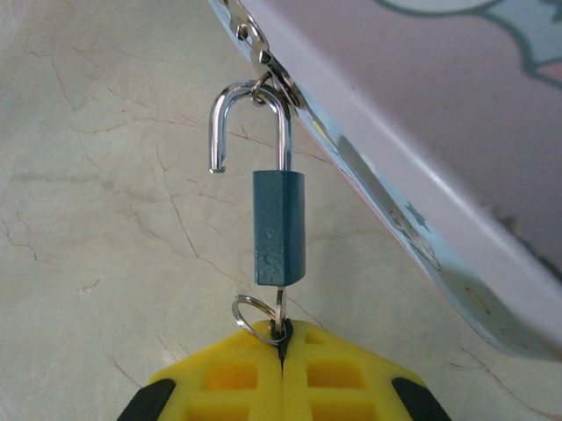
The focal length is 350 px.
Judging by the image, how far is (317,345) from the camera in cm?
7.6

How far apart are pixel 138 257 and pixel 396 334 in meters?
0.100

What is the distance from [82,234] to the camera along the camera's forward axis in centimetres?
15.4

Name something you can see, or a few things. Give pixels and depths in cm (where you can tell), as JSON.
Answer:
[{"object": "table", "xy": [88, 219], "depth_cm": 15.6}, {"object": "thin key ring", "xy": [249, 316]}, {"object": "tin", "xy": [457, 132]}, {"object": "padlock", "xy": [279, 226], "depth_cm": 7.7}]

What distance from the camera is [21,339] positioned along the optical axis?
0.479ft

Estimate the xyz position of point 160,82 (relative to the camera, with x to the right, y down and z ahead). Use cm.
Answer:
(-5.8, -6.4, 17.1)

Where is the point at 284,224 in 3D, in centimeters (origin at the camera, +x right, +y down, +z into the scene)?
(0.2, 0.3, 7.7)

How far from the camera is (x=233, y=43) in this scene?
16.0 centimetres

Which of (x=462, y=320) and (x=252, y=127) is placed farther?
(x=252, y=127)

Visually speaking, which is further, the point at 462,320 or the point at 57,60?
the point at 57,60

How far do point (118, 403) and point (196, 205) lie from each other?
7.6 cm

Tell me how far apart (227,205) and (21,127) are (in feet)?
0.515

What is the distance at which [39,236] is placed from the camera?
0.164 metres

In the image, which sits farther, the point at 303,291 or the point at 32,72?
the point at 32,72

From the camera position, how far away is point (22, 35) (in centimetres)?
24.1

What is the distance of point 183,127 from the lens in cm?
15.4

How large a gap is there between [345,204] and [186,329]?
2.76 inches

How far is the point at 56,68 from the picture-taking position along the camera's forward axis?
0.210 m
